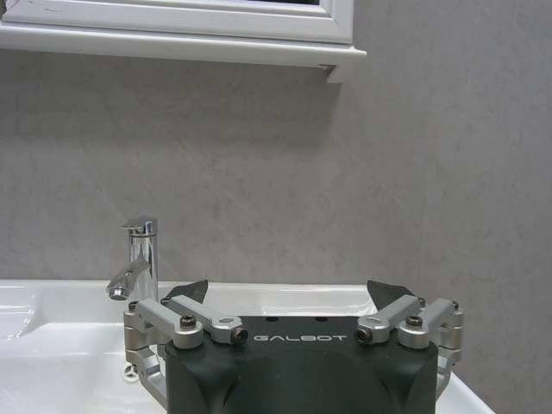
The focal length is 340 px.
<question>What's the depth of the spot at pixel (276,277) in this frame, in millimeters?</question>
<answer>roughly 604 millimeters</answer>
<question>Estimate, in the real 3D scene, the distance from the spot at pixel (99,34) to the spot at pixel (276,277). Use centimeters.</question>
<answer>roughly 46 centimeters</answer>
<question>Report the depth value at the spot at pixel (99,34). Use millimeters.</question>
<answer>roughly 447 millimeters</answer>
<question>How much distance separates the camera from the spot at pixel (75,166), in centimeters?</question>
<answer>roughly 57 centimeters</answer>
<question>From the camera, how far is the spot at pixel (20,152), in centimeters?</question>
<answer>roughly 56 centimeters</answer>
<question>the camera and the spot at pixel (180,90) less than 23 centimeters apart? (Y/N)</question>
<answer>N</answer>
